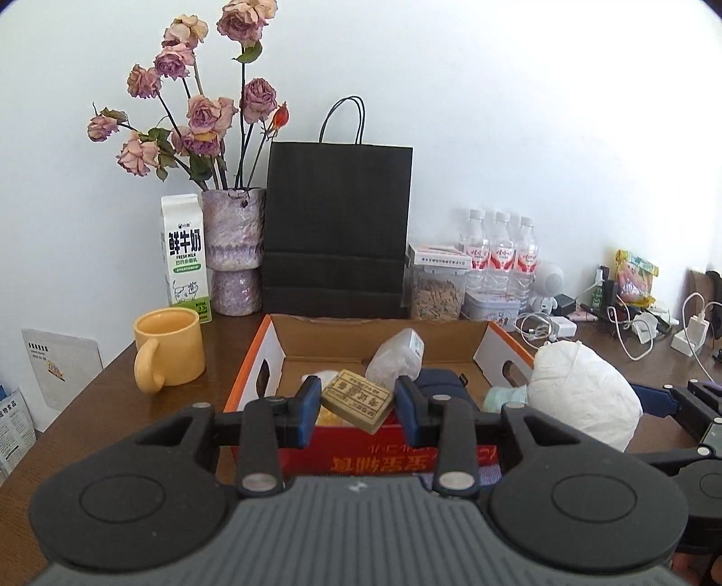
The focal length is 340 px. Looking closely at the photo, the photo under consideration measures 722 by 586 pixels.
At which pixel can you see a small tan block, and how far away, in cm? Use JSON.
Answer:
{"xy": [356, 400], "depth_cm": 13.8}

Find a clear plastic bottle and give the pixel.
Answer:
(397, 358)

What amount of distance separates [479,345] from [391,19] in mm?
688

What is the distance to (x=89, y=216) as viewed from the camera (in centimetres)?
63.4

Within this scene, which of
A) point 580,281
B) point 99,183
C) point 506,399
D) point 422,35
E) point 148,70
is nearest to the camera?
point 506,399

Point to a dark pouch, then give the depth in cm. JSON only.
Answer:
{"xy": [440, 383], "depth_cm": 36.8}

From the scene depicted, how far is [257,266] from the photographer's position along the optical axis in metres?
0.60

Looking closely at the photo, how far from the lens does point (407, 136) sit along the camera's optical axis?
0.63 meters

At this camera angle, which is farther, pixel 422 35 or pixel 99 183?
pixel 99 183

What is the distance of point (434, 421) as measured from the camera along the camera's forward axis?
0.10 metres

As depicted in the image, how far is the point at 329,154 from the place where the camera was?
0.54 metres

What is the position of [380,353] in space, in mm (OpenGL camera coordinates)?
(27, -66, -419)

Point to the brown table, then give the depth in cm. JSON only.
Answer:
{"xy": [104, 396], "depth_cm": 33.2}

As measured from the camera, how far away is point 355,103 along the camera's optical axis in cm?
59.4

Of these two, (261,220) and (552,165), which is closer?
(261,220)

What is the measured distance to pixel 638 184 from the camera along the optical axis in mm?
657

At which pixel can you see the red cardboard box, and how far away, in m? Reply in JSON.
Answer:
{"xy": [343, 455], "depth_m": 0.258}

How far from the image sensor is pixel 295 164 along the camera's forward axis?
543 millimetres

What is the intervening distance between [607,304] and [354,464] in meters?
0.78

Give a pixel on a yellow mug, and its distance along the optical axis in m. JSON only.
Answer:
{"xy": [168, 354], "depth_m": 0.366}

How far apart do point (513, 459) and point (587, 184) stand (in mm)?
858

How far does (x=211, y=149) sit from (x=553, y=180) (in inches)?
28.27

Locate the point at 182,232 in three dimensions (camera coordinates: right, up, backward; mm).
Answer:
(-298, 116, -506)
